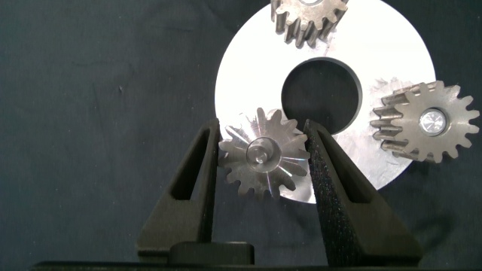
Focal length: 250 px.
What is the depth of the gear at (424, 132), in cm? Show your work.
Real size ≈ 4.0 cm
Opposite edges: (423, 160), (426, 84)
Apparent size = √((426 − 423)² + (160 − 84)²) = 76 px
Distance = focal length × real size ÷ apparent size = 250 × 4.0 ÷ 76 = 13.2 cm
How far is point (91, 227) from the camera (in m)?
0.18
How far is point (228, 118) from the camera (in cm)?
16.1
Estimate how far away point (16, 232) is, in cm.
19.0
